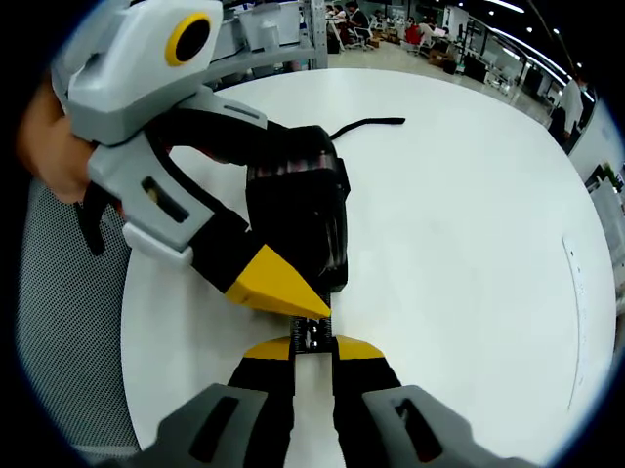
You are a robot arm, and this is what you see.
depth to the spot at 175,324	13.2 cm
depth to the spot at 272,336	12.7 cm
depth to the spot at 398,139	20.3 cm
depth to the spot at 394,142	20.1 cm
depth to the spot at 418,343	11.6 cm
